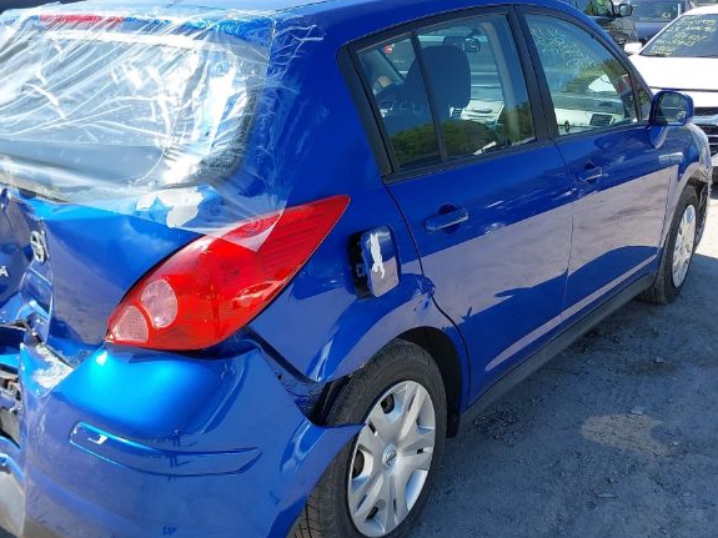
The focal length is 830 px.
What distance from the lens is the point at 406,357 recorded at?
8.45 feet

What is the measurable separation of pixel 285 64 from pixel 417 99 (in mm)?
584

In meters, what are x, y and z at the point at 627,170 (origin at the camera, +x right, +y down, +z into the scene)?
(1.25, -0.46, 3.92)

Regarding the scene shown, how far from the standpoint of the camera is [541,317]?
3429 millimetres

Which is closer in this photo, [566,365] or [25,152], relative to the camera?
[25,152]

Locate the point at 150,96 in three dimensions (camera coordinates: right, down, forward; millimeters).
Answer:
(-610, -504, 2403)

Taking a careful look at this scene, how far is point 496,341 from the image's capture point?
3125 mm

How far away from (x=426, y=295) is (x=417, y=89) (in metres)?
0.69

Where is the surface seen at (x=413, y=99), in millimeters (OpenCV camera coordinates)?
(179, -555, 2729)

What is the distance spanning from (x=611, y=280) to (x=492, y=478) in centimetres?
130

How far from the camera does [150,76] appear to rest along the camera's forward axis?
245 cm

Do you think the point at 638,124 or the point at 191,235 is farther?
the point at 638,124

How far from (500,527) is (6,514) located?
1.68m

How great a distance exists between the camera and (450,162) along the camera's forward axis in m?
2.82

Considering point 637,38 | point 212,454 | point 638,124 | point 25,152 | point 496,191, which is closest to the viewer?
point 212,454

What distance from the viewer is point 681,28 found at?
30.3 ft

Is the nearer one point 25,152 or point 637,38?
point 25,152

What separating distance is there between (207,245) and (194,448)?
19.7 inches

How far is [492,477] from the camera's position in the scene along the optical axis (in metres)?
3.28

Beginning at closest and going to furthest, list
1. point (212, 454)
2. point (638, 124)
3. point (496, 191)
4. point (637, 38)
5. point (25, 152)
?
point (212, 454)
point (25, 152)
point (496, 191)
point (638, 124)
point (637, 38)

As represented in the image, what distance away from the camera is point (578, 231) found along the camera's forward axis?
3538mm

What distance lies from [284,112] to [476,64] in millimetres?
1150

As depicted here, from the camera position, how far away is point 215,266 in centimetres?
203
